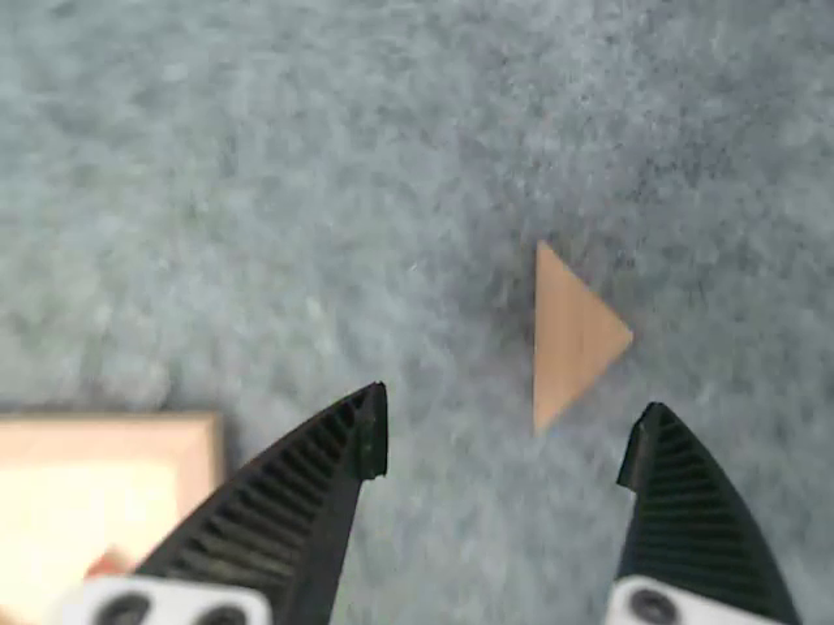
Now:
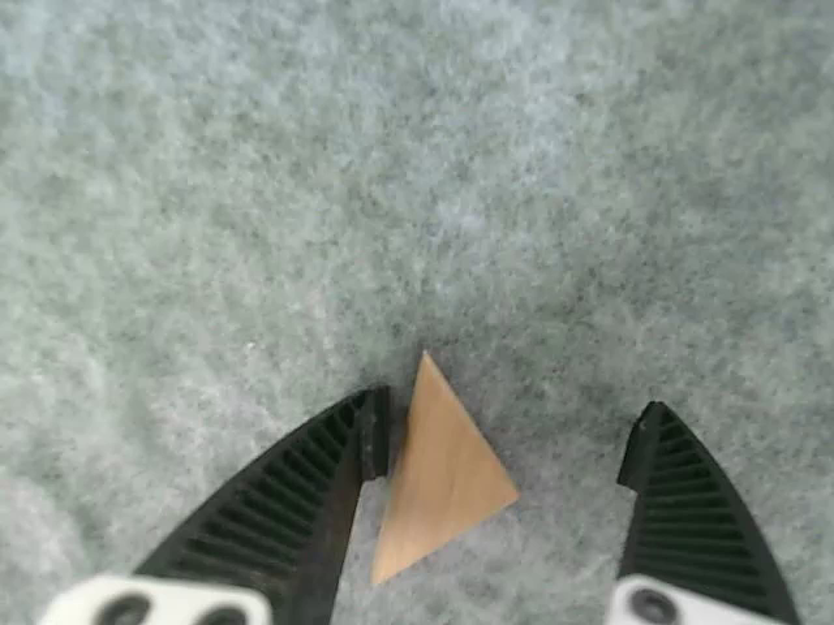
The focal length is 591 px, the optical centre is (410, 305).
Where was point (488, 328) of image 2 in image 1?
[580, 219]
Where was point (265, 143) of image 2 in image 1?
[398, 123]
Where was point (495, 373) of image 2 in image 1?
[593, 252]
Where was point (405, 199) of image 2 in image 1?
[501, 139]
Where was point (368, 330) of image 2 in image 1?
[494, 238]
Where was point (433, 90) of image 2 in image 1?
[504, 59]
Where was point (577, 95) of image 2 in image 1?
[606, 38]
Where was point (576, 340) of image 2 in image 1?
[649, 214]
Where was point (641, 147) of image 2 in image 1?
[661, 62]
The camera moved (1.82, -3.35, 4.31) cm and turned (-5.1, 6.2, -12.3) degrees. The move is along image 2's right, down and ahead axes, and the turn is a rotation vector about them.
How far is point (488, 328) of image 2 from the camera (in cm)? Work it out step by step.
Same point in image 1: (580, 219)
Lens distortion: small
Corrected for the turn = (580, 219) rotated by (5.1, -6.2, 12.3) degrees = (535, 199)
Disparity in y = 199 − 328 = -129 px
Pixels from centre = 199 − 305 = -106 px
Depth = (focal length × move down − pixels from centre × move ahead) ÷ disparity = (591 × (-3.35) − (-106) × 4.31) ÷ (-129) = (-1979.85 − (-456.86)) ÷ (-129) = -1522.99 ÷ (-129) = 11.8 cm
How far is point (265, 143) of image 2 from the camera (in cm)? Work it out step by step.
Same point in image 1: (398, 123)
Lens distortion: small
Corrected for the turn = (398, 123) rotated by (5.1, -6.2, 12.3) degrees = (379, 58)
Disparity in x = 379 − 265 = 114 px
Pixels from centre = 379 − 410 = -31 px
Depth = (focal length × move right − pixels from centre × move ahead) ÷ disparity = (591 × 1.82 − (-31) × 4.31) ÷ 114 = (1075.62 − (-133.61)) ÷ 114 = 1209.23 ÷ 114 = 10.6 cm
